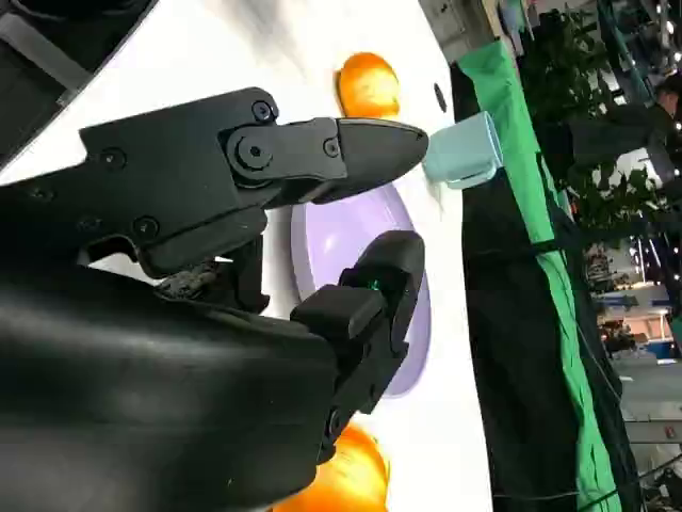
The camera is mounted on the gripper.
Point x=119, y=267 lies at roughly 175 mm from the camera.
